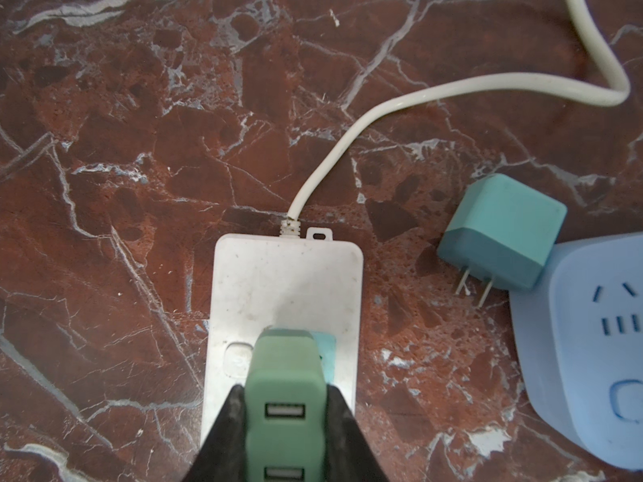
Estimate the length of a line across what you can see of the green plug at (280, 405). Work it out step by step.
Actual span ≈ 2.4 cm
Edges: (246, 405), (326, 405)
Apparent span = 326 - 246 = 80 px
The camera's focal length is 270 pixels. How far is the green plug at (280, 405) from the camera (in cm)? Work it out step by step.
Depth = focal length * actual span / apparent span = 270 * 2.4 / 80 = 8.1 cm
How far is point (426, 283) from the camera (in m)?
0.163
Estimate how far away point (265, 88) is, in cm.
17.9
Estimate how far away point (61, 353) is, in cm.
18.3
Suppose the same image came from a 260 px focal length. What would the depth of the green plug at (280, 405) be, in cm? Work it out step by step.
Depth = focal length * actual span / apparent span = 260 * 2.4 / 80 = 7.8 cm
